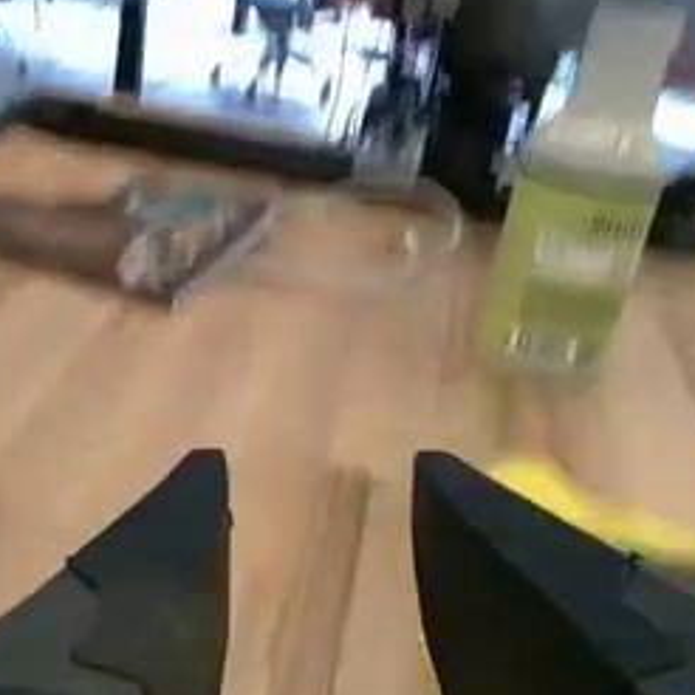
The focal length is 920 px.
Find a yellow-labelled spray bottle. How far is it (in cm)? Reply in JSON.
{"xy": [591, 165], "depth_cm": 43.2}
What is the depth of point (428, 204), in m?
0.74
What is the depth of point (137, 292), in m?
0.53
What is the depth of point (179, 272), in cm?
54.8
